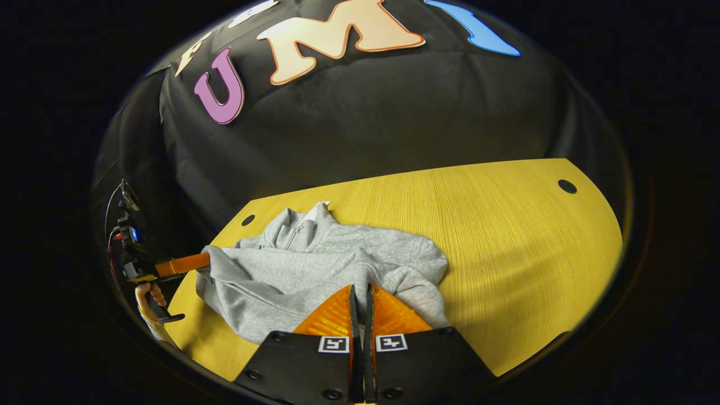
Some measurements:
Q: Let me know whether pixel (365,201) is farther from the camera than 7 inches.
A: Yes.
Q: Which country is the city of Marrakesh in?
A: Marrakesh is in Morocco.
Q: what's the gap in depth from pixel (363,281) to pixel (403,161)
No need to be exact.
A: The gap is 12 inches.
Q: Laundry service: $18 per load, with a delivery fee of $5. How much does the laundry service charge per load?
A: $18 per load
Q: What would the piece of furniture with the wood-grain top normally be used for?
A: It's a table, normally used for working at or putting things on.
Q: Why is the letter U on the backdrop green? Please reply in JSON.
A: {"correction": "The letter U is not green; it is purple."}
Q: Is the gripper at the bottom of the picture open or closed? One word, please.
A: Closed
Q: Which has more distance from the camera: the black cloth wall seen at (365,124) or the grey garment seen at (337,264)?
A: I'd go with the black cloth wall.
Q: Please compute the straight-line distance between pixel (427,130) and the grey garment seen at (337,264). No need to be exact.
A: About 15 inches, straight-line.
